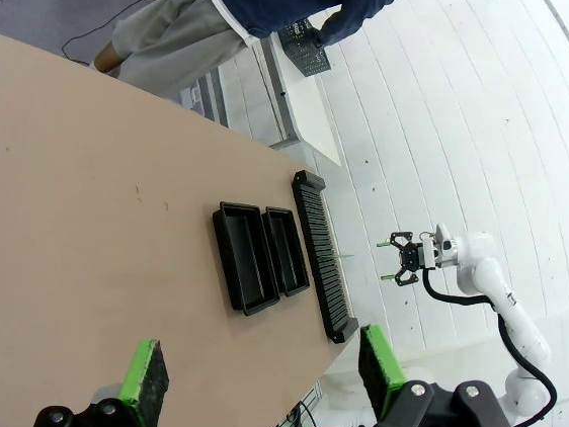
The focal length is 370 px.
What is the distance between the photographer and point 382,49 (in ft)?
6.981

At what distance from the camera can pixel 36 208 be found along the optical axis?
1.003 feet

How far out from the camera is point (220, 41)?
3.593 feet

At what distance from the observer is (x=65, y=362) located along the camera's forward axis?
28.4 cm

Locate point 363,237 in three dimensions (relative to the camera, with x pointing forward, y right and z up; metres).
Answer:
(2.089, 0.462, -0.136)

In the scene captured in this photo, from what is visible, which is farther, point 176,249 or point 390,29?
point 390,29

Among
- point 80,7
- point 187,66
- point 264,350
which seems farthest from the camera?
point 80,7

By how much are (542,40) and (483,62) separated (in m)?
0.477

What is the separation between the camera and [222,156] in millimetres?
686

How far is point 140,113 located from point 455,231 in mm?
1799

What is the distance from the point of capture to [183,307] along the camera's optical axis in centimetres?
47.1

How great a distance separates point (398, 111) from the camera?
2063mm

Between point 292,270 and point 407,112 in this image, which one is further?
point 407,112

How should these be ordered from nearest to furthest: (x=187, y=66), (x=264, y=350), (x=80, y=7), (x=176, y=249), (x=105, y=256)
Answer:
(x=105, y=256) < (x=176, y=249) < (x=264, y=350) < (x=187, y=66) < (x=80, y=7)

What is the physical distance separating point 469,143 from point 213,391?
1.922 m

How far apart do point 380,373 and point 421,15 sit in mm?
2501

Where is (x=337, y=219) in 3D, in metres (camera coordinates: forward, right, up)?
(2.169, 0.317, -0.032)

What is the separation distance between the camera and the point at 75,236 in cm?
34.3

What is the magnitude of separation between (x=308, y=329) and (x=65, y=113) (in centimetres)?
67.6

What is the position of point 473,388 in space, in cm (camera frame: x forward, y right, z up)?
(9.1, 5.7, -5.1)

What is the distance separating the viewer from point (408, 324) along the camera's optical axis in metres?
1.948

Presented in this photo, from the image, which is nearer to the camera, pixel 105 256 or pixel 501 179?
pixel 105 256

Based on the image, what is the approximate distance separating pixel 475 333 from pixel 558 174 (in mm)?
1007
